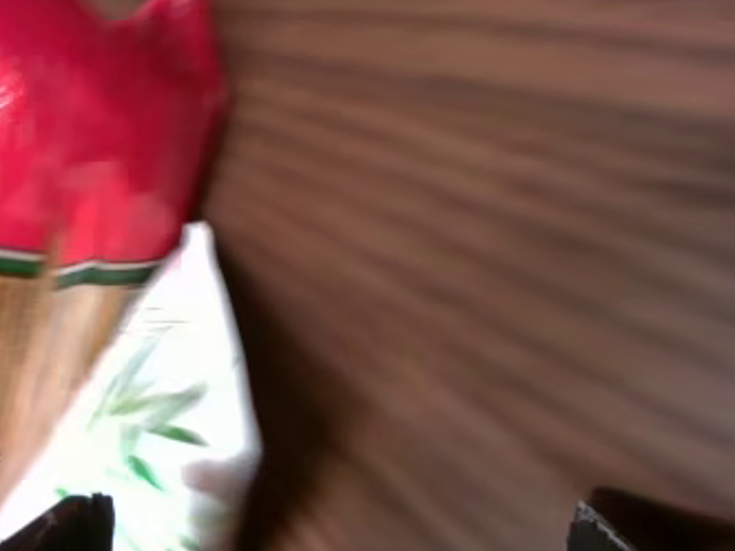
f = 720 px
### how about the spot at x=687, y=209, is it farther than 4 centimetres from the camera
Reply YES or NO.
YES.

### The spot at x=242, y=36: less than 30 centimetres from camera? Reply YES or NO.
YES.

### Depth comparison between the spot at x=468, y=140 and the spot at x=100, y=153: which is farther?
The spot at x=100, y=153.

